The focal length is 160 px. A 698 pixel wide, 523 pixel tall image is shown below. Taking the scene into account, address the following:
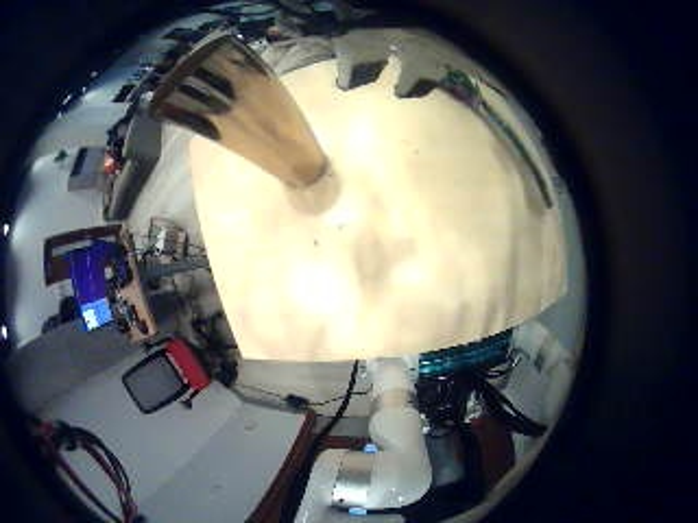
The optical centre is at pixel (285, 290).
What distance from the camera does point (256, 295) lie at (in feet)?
1.315

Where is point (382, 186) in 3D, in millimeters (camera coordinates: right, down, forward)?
(168, -186, 234)

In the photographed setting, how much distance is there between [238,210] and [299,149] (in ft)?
0.764

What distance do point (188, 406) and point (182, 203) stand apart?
197.4 cm

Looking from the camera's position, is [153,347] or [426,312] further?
[153,347]

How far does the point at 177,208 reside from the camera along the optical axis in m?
1.465

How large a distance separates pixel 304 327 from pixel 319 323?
3.9 centimetres

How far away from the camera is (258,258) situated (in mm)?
372

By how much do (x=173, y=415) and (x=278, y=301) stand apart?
187.1 centimetres

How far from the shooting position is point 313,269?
0.328 metres

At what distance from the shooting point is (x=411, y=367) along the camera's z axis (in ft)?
1.021

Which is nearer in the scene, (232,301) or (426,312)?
(426,312)

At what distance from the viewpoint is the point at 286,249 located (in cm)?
33.9

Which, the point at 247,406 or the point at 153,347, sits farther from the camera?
the point at 247,406

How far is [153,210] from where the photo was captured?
1.662 m

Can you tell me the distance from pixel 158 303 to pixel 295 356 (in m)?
1.988

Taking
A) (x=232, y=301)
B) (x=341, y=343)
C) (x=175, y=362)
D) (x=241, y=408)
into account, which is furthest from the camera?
(x=241, y=408)

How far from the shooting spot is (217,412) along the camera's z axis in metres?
1.422

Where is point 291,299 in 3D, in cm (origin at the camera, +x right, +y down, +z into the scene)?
(0.6, 2.1, 36.5)

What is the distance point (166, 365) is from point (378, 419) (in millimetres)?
1772

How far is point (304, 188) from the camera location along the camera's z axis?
290 mm

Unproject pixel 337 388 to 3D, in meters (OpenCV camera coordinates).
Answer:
(0.408, 0.833, 1.208)

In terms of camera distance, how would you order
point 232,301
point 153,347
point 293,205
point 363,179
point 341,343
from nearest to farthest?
point 363,179, point 293,205, point 341,343, point 232,301, point 153,347
